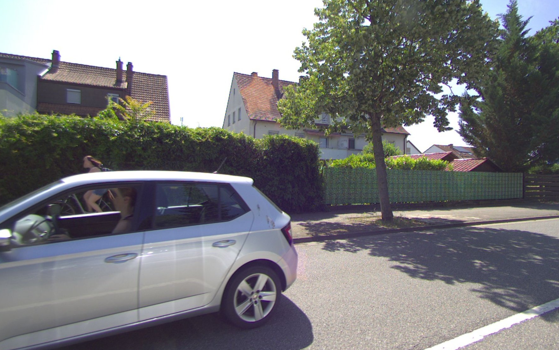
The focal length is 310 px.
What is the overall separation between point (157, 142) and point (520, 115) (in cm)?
1819

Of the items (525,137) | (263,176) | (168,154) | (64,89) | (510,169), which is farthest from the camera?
(64,89)

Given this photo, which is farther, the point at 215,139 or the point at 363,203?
the point at 363,203

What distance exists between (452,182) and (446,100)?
7.21 meters

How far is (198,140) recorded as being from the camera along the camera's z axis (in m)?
9.50

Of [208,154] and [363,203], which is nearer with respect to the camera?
[208,154]

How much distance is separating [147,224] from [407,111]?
9.13 m

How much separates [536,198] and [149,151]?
2182cm

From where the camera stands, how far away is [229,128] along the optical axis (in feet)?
119

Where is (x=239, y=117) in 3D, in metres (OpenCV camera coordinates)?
(-4.24, -5.80, 32.82)

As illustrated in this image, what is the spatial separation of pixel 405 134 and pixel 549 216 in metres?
28.5

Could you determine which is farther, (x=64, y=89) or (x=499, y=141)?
(x=64, y=89)

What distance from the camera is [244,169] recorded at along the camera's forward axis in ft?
33.5

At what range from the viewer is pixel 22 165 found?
298 inches

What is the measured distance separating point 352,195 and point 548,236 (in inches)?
244

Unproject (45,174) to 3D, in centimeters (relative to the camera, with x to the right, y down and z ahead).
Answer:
(-568, -2, 770)

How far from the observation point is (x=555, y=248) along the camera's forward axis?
260 inches

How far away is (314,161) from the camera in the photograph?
11.4 metres

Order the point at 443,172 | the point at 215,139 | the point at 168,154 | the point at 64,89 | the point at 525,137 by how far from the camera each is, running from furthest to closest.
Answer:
1. the point at 64,89
2. the point at 525,137
3. the point at 443,172
4. the point at 215,139
5. the point at 168,154

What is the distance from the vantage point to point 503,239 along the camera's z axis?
292 inches

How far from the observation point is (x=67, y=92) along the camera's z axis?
26.4m

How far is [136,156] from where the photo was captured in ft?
28.0

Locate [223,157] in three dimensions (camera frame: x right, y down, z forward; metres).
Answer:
(-1.75, -0.53, 9.82)
